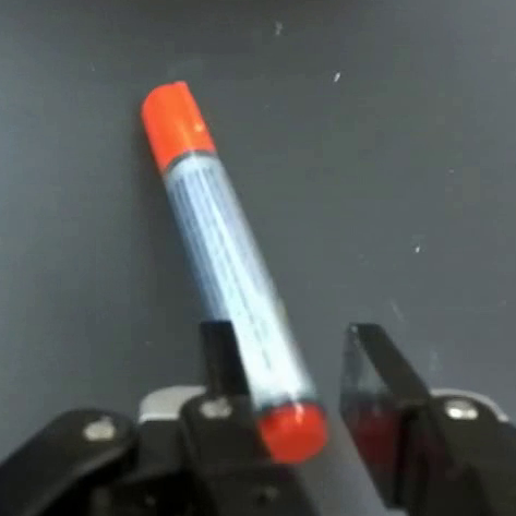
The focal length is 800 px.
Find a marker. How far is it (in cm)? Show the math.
Pixel: (232, 282)
Edge pixels: (198, 287), (262, 260)
Size in the image = √((262 − 198)² + (287 − 260)²) = 69 px
Physical size ≈ 1.8 cm
Depth = focal length × physical size / size in the image = 800 × 1.8 / 69 = 20.9 cm
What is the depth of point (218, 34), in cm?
27.4
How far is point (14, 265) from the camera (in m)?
0.242
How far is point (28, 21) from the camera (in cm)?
27.1
